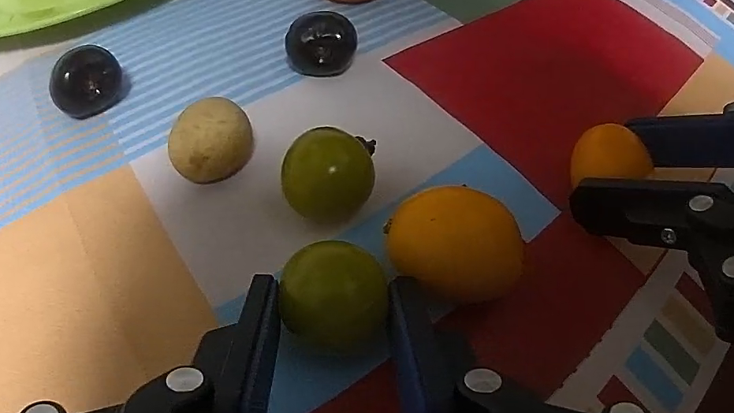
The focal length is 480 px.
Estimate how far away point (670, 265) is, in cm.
13.9
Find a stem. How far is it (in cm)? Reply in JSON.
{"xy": [369, 146], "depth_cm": 15.0}
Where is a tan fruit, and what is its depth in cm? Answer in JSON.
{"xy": [210, 139], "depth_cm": 14.6}
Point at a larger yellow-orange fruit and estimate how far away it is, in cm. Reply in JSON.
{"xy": [455, 243], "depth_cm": 11.0}
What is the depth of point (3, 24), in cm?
20.6
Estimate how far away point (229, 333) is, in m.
0.096
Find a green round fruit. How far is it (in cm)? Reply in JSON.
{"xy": [333, 303], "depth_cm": 10.6}
